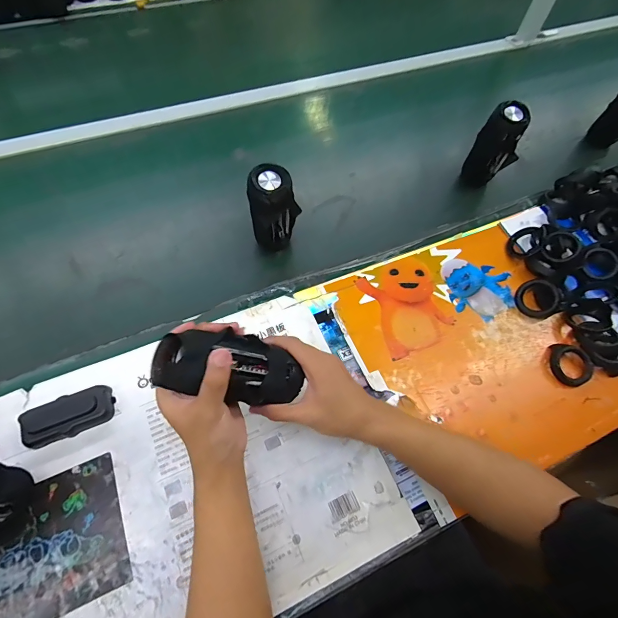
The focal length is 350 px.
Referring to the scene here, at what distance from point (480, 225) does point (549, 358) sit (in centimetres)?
26.9

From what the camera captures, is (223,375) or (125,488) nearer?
(223,375)

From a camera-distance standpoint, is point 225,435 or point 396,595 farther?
point 396,595

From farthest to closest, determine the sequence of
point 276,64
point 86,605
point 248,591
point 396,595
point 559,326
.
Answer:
1. point 276,64
2. point 559,326
3. point 396,595
4. point 86,605
5. point 248,591

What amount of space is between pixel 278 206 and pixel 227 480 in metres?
0.375

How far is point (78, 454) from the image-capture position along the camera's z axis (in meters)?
0.450

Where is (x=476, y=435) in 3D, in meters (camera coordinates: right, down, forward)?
(0.232, 0.175, 0.485)

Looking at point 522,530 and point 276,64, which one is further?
point 276,64

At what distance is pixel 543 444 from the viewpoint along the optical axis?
1.578ft

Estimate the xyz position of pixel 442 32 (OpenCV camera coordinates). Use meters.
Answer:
(0.521, -1.081, 1.370)

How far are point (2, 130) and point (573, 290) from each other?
151.4cm

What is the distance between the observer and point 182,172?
854 mm

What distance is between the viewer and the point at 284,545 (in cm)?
41.5

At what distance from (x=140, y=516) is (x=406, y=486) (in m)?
0.329

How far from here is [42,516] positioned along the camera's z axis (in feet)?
1.369

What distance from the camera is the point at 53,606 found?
0.380 meters

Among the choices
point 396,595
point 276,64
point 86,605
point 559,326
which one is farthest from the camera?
point 276,64

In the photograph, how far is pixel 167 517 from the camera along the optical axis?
1.381 ft

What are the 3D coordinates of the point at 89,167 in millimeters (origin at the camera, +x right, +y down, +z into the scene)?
(-519, -334, 828)

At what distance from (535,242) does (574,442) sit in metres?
0.332

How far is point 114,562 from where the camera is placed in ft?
1.309

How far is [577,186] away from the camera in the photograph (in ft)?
2.206

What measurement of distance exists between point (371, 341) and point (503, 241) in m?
0.325
